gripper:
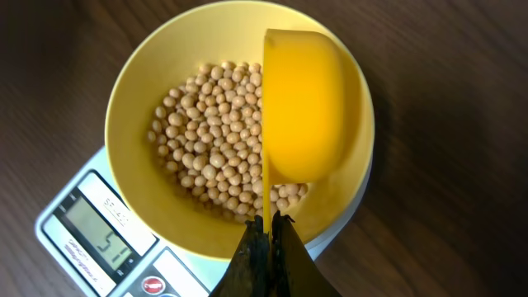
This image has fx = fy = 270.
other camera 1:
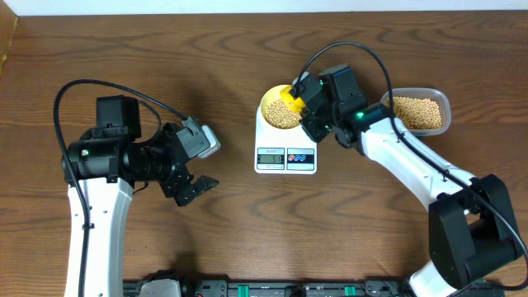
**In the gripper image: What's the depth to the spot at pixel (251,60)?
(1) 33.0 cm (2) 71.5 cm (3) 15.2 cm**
(3) 15.2 cm

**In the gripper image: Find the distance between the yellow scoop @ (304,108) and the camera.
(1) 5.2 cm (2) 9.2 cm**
(2) 9.2 cm

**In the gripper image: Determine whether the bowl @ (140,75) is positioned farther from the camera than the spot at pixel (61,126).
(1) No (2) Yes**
(1) No

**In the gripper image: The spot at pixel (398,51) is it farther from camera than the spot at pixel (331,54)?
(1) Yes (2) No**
(1) Yes

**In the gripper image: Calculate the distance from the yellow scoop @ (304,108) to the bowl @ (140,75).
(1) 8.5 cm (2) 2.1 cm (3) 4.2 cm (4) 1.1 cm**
(1) 8.5 cm

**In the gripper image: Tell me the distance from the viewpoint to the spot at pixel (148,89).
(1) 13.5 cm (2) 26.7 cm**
(1) 13.5 cm

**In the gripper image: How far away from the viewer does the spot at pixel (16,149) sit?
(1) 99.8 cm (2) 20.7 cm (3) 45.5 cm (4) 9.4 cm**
(2) 20.7 cm

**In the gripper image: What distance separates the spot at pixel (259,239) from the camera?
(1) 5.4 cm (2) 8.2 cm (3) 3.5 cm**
(2) 8.2 cm

